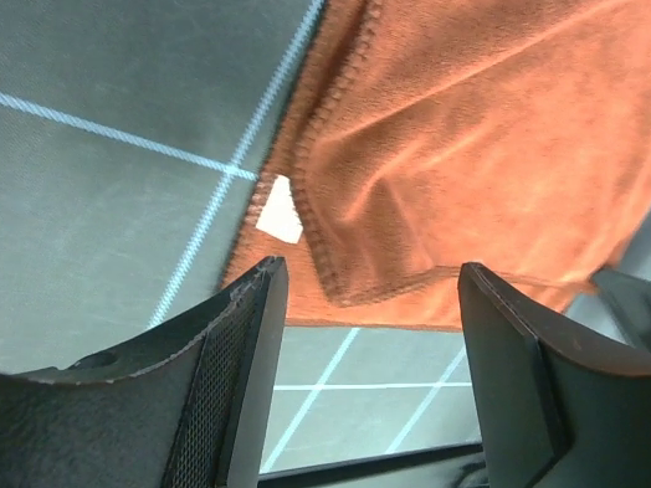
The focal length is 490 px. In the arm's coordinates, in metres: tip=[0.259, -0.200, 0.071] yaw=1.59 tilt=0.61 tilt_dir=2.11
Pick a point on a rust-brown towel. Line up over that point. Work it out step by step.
Rust-brown towel: pixel (514, 73)
Where the gripper would land: (301, 195)
Error right in the picture ≈ 0.105 m
Error up in the picture ≈ 0.031 m
Picture right, in the arm's axes = (cos(yaw), sin(yaw)) = (cos(1.59), sin(1.59)) = (-0.019, 1.000)
Picture up, in the arm's axes = (-sin(yaw), cos(yaw)) = (-1.000, -0.019)
Move = error right · picture right + error up · picture up = 0.105 · (-0.019, 1.000) + 0.031 · (-1.000, -0.019) = (-0.033, 0.104) m
Goal = tip + move = (0.259, -0.200) + (-0.033, 0.104) = (0.226, -0.096) m
Length of the move = √((-0.033)² + 0.104²) = 0.109 m
Lined up before moving (within 0.02 m)? 0.109 ≥ 0.02, so no
